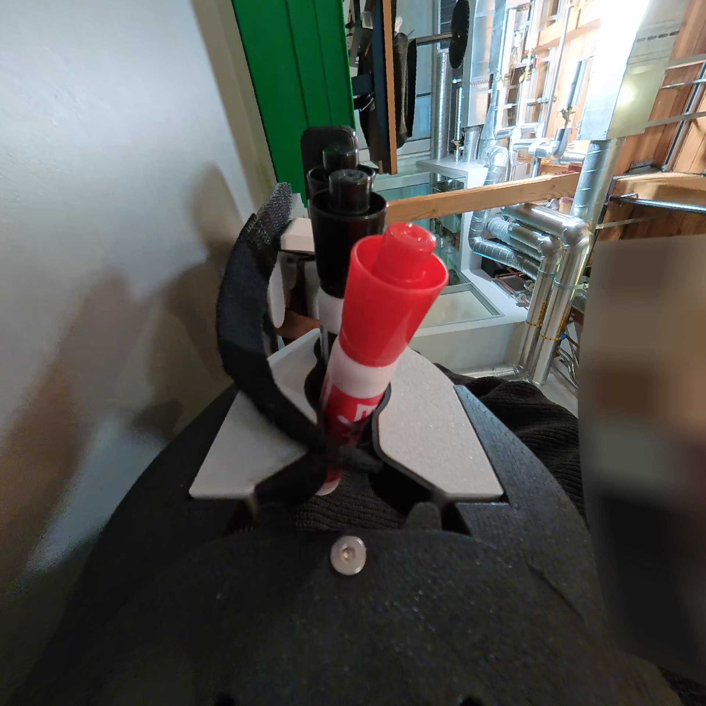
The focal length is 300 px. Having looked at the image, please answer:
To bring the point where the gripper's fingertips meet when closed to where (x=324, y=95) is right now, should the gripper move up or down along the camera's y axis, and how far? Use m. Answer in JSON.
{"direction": "up", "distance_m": 0.266}

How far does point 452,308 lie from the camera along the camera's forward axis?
3870mm

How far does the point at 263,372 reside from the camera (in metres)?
0.08

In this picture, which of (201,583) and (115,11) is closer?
(201,583)

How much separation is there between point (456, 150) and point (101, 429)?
568.8 cm

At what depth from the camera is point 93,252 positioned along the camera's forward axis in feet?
0.30

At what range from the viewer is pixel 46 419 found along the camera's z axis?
7.1 cm

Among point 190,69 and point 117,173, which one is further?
point 190,69

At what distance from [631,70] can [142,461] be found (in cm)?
308.7

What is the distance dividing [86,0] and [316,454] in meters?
0.17

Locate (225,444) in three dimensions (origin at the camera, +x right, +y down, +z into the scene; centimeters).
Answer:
(-3.2, 2.3, 7.4)

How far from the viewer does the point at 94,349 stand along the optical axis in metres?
0.09

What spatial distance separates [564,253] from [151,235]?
302.5 centimetres

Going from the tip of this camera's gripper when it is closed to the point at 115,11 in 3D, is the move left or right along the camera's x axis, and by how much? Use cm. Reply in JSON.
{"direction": "left", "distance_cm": 9.1}

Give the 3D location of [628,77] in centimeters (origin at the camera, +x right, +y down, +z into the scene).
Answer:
(173.6, -173.2, 186.4)

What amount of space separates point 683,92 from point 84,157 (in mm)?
3862

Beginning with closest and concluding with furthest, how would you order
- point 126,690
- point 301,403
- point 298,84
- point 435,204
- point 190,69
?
point 126,690 → point 301,403 → point 190,69 → point 298,84 → point 435,204

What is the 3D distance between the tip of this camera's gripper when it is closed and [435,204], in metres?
2.99

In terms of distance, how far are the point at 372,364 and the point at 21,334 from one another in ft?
0.27

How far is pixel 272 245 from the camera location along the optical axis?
0.13 metres

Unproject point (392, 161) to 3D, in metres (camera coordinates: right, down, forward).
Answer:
(0.197, -0.963, 1.488)

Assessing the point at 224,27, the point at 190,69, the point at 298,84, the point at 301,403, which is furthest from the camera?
the point at 298,84

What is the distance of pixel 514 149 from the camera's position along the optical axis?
3392 millimetres

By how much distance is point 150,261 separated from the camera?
115mm

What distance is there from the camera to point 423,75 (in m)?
4.82

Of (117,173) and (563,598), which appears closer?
(563,598)

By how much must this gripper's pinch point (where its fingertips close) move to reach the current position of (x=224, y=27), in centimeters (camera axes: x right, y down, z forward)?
(-10.7, -26.7, 10.6)
